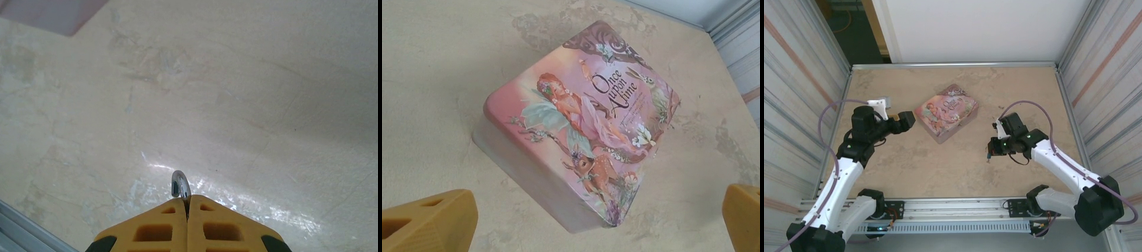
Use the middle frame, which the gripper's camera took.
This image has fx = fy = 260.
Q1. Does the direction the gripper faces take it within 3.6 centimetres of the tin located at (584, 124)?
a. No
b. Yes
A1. a.

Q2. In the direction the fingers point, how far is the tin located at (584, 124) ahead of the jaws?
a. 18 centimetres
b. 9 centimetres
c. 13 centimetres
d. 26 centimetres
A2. a.

